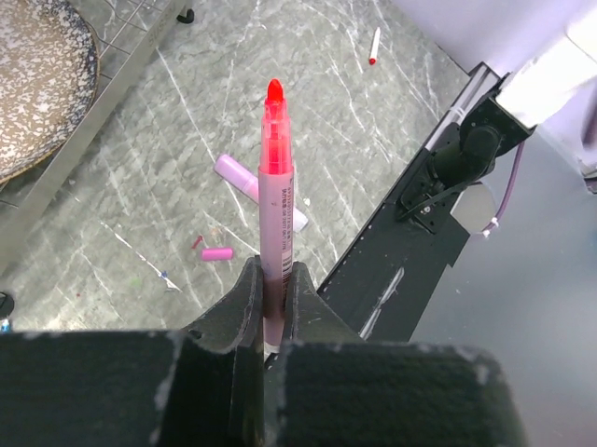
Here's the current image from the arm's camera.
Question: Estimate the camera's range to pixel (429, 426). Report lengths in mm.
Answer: Estimated at 29 mm.

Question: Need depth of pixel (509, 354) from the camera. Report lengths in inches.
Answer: I'd estimate 18.4 in.

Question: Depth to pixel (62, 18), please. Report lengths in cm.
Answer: 34.0 cm from the camera.

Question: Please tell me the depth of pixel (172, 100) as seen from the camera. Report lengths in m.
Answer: I'd say 0.414 m.

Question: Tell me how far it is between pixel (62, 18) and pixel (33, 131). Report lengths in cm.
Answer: It comes to 12.5 cm.

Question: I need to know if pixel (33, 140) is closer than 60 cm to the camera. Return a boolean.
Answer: True

